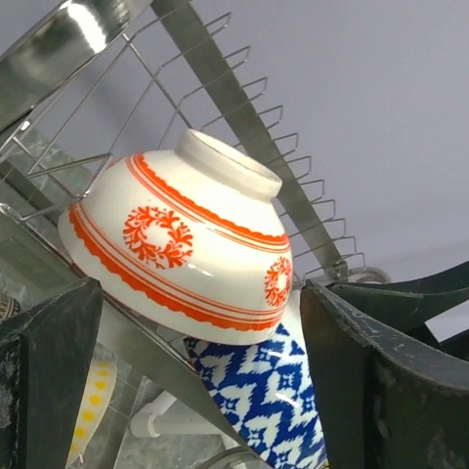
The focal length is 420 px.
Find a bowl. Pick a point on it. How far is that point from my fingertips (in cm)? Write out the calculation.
Where the fingertips would meet: pixel (199, 286), depth: about 14.9 cm
Bowl: pixel (173, 234), depth: about 15.1 cm
Forward = object depth - fingertip depth = 15.1 - 14.9 = 0.2 cm
Right of the fingertips: about -0.9 cm
Down from the fingertips: about -1.9 cm
Distance = sqrt(forward^2 + right^2 + down^2) = sqrt(0.2^2 + (-0.9)^2 + (-1.9)^2) = 2.1 cm
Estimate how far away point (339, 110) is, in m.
0.589
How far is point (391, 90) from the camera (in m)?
0.559
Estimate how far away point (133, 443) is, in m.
0.628
